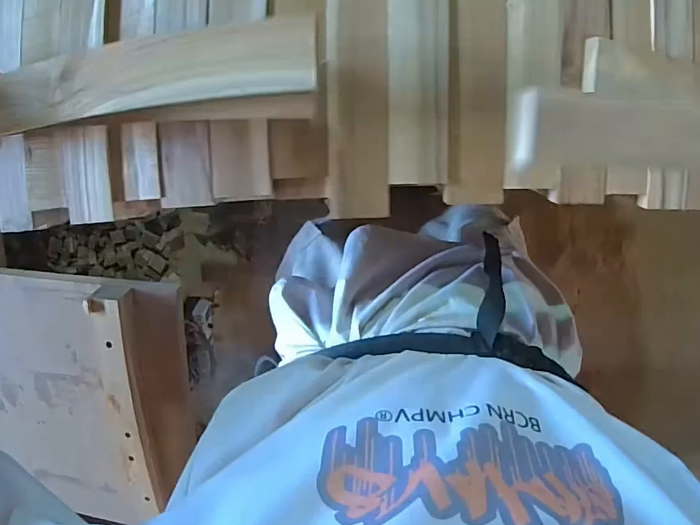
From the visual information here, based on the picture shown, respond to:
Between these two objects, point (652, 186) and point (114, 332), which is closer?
point (652, 186)

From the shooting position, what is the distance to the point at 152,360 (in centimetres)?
60.9

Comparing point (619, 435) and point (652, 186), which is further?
point (652, 186)

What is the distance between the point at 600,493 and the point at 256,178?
0.334 metres

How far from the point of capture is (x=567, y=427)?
1.016ft

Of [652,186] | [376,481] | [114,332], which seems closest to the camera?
[376,481]

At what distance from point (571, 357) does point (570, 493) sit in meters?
0.244

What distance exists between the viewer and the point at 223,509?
0.262 metres

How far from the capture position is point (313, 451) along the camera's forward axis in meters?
0.290

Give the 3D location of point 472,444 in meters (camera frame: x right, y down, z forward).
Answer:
(0.072, 0.110, 0.278)

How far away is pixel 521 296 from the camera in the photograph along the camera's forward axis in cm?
46.5

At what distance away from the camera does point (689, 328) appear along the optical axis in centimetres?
145.7

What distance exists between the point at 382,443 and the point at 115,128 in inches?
12.56

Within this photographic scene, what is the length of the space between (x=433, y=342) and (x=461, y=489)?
0.189m

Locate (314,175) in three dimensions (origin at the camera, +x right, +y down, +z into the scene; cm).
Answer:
(-2.9, -6.9, 39.2)

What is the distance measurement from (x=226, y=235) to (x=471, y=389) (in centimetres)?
113.2

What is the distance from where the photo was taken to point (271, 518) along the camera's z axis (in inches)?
9.62

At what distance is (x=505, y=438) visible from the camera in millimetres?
292

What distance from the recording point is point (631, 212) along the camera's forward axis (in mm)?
1332

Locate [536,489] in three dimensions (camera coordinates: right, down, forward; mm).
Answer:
(103, 131, 248)

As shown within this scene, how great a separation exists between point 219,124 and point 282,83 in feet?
0.359

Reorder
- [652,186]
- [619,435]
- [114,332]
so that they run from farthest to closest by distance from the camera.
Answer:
1. [114,332]
2. [652,186]
3. [619,435]
